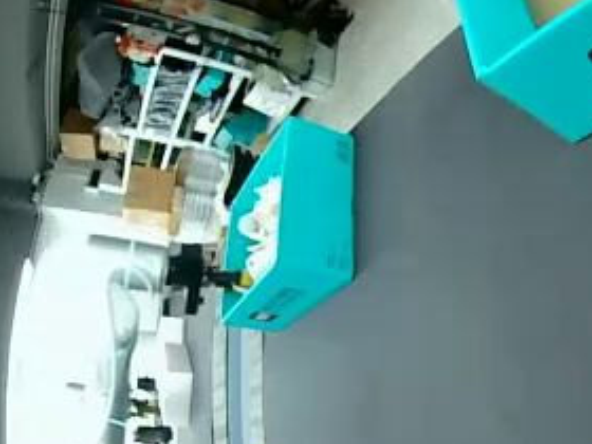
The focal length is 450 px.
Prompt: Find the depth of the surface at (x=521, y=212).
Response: 423 mm

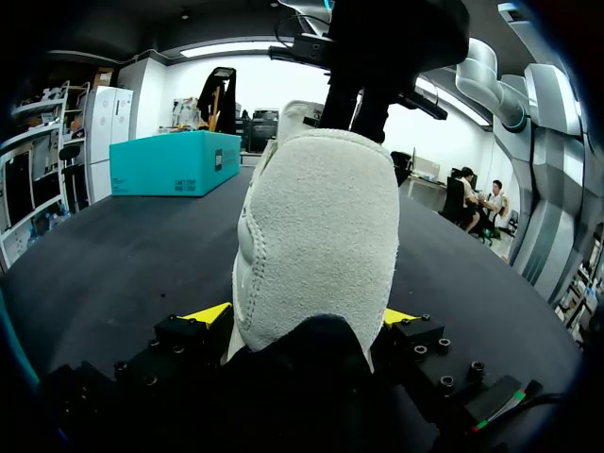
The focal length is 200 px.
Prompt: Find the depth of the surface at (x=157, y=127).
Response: 2487 mm

